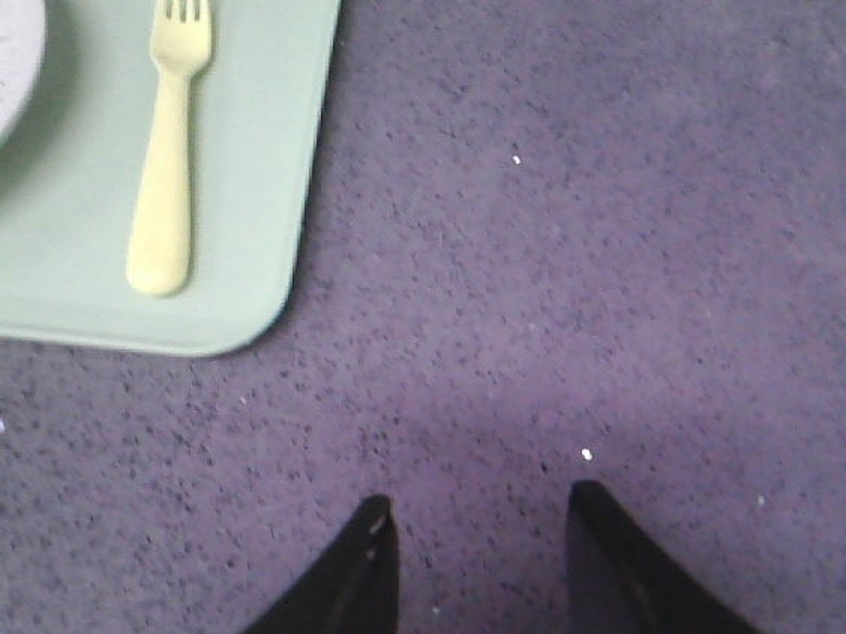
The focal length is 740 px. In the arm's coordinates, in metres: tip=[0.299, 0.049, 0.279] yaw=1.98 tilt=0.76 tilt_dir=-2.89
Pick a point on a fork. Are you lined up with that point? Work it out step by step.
Fork: at (182, 41)
Going straight down, the gripper lands at: (428, 602)
Offset right in the picture ≈ -0.112 m
Offset up in the picture ≈ 0.238 m
Picture right, in the arm's axes = (cos(yaw), sin(yaw)) = (cos(1.98), sin(1.98)) = (-0.398, 0.917)
Picture up, in the arm's axes = (-sin(yaw), cos(yaw)) = (-0.917, -0.398)
Move = offset right × picture right + offset up × picture up = -0.112 × (-0.398, 0.917) + 0.238 × (-0.917, -0.398) = (-0.174, -0.197) m
Goal = tip + move = (0.299, 0.049) + (-0.174, -0.197) = (0.125, -0.148) m
Length of the move = √((-0.174)² + (-0.197)²) = 0.263 m
Lined up (within 0.02 m)? 0.263 ≥ 0.02, so no
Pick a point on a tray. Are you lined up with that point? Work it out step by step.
Tray: at (71, 158)
Going straight down, the gripper lands at: (428, 602)
Offset right in the picture ≈ -0.149 m
Offset up in the picture ≈ 0.175 m
Picture right, in the arm's axes = (cos(yaw), sin(yaw)) = (cos(1.98), sin(1.98)) = (-0.398, 0.917)
Picture up, in the arm's axes = (-sin(yaw), cos(yaw)) = (-0.917, -0.398)
Move = offset right × picture right + offset up × picture up = -0.149 × (-0.398, 0.917) + 0.175 × (-0.917, -0.398) = (-0.101, -0.206) m
Goal = tip + move = (0.299, 0.049) + (-0.101, -0.206) = (0.198, -0.157) m
Length of the move = √((-0.101)² + (-0.206)²) = 0.229 m
Lined up (within 0.02 m)? 0.229 ≥ 0.02, so no
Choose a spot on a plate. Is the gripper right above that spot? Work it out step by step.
Plate: at (24, 68)
Going straight down, the gripper lands at: (428, 602)
Offset right in the picture ≈ -0.164 m
Offset up in the picture ≈ 0.201 m
Picture right, in the arm's axes = (cos(yaw), sin(yaw)) = (cos(1.98), sin(1.98)) = (-0.398, 0.917)
Picture up, in the arm's axes = (-sin(yaw), cos(yaw)) = (-0.917, -0.398)
Move = offset right × picture right + offset up × picture up = -0.164 × (-0.398, 0.917) + 0.201 × (-0.917, -0.398) = (-0.119, -0.230) m
Goal = tip + move = (0.299, 0.049) + (-0.119, -0.230) = (0.180, -0.181) m
Length of the move = √((-0.119)² + (-0.230)²) = 0.259 m
Lined up (within 0.02 m)? 0.259 ≥ 0.02, so no
